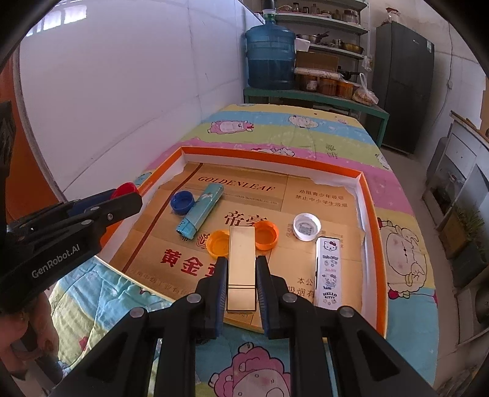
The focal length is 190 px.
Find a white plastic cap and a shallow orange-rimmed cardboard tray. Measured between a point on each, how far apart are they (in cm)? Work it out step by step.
White plastic cap: at (306, 227), depth ≈ 19.6 cm
Shallow orange-rimmed cardboard tray: at (371, 213), depth ≈ 18.8 cm
Difference across the image ≈ 8.6 cm
Depth difference = 19.6 - 18.8 = 0.8 cm
Distance = √(difference across the image² + depth difference²) = √(8.6² + 0.8²) = 8.6 cm
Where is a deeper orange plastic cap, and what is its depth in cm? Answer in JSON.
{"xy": [267, 234], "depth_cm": 20.1}
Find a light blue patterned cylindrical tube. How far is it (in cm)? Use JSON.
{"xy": [200, 212], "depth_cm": 21.4}
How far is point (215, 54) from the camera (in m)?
0.482
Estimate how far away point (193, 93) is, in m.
0.442
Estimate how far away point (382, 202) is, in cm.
24.1
